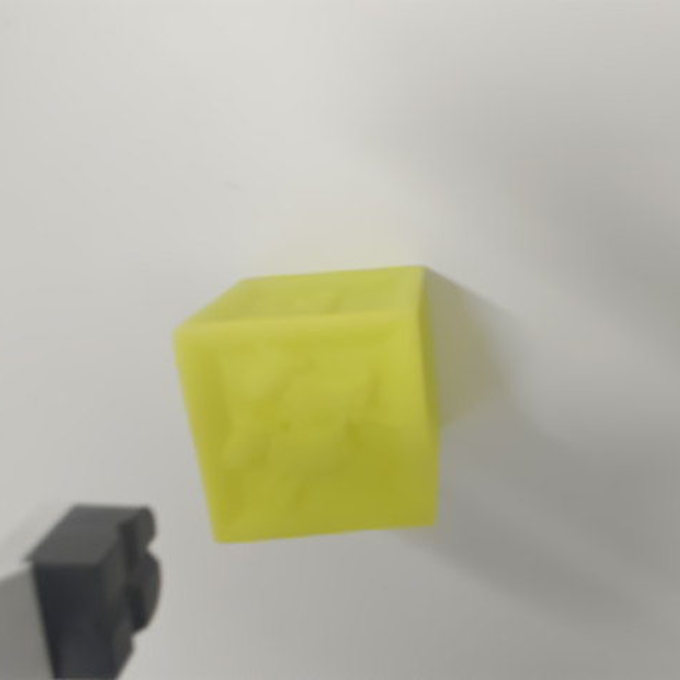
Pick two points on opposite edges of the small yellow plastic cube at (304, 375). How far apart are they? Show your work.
Actual size ≈ 6.9 cm
Edge pixels: (296, 277), (319, 531)
Size in the image = sqrt((319 - 296)^2 + (531 - 277)^2) = 255 px
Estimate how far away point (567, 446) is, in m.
0.226
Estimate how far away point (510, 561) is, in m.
0.238
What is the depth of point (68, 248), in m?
0.208
